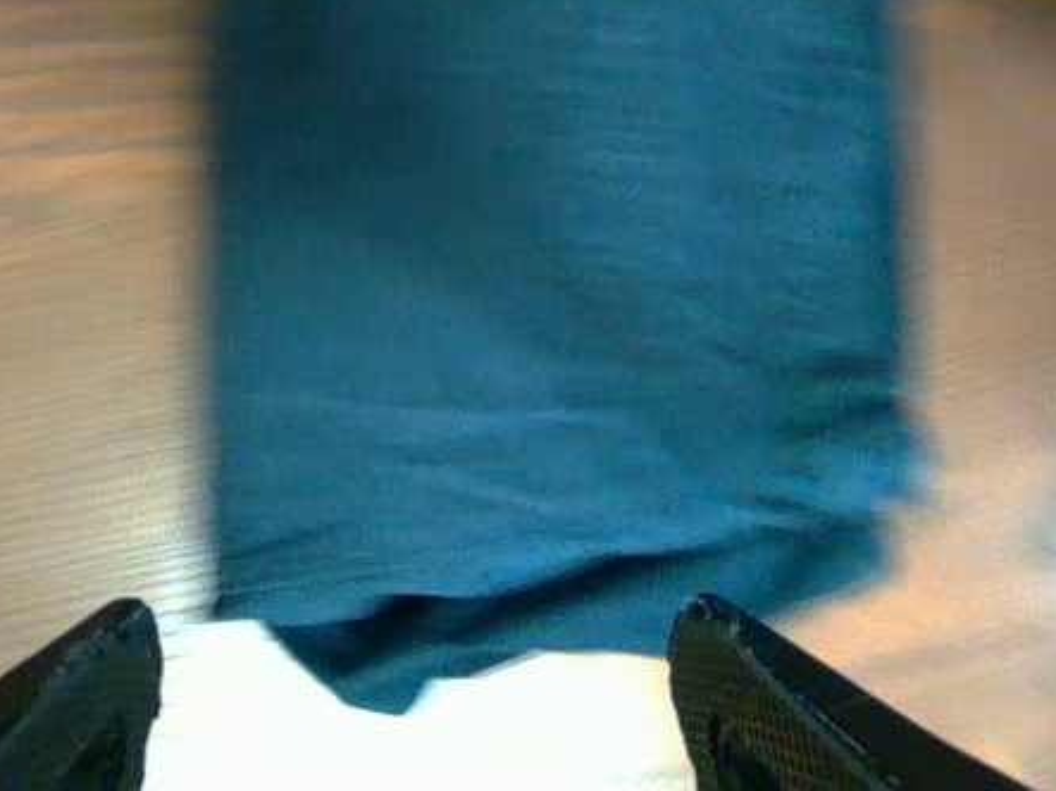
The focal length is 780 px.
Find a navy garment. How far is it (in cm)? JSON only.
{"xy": [563, 430], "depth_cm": 27.7}
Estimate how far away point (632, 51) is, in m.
0.27
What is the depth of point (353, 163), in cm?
25.8
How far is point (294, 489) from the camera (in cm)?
26.0
